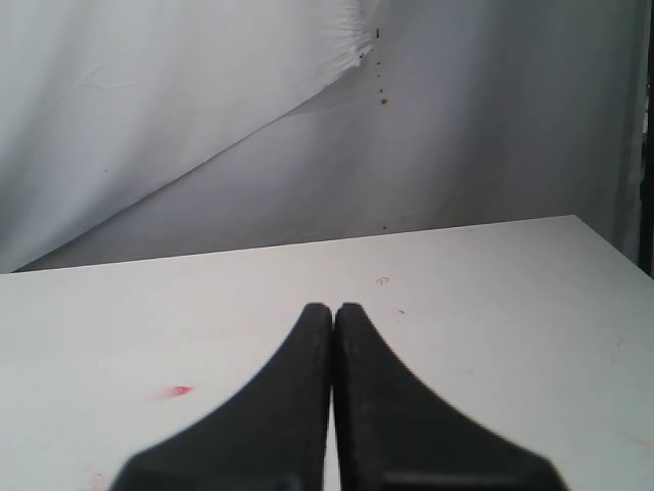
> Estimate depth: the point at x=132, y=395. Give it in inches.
17.5
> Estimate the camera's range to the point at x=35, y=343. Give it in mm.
537
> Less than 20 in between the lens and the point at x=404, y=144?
No
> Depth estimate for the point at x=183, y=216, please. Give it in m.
0.948
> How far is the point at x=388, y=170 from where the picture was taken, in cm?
101.7
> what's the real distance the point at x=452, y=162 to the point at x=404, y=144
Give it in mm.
107
